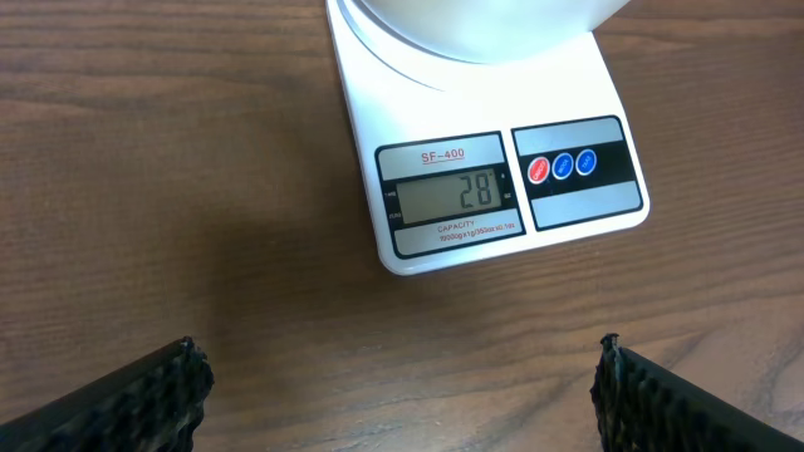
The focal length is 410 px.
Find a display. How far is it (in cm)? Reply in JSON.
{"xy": [459, 193], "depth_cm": 20.2}
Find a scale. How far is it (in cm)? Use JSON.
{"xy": [498, 151], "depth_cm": 21.0}
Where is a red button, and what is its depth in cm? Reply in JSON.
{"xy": [540, 165], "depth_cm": 21.3}
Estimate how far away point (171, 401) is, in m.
0.08
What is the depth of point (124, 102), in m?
0.20
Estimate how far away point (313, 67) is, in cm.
22.8
